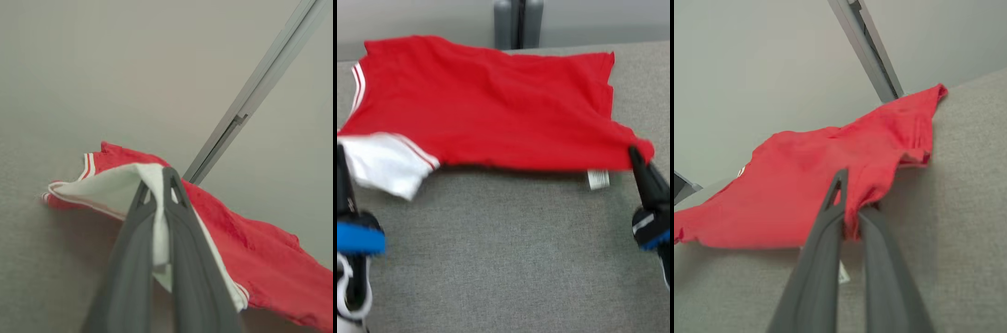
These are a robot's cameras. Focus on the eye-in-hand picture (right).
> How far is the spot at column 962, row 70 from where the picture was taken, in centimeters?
50.6 cm
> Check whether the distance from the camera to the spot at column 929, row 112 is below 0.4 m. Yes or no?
Yes
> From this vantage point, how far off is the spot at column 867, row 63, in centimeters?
54.6 cm
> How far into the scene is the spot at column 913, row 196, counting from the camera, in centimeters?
18.2 cm
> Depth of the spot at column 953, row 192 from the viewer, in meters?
0.165 m
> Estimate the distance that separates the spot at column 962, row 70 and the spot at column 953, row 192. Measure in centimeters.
46.4 cm
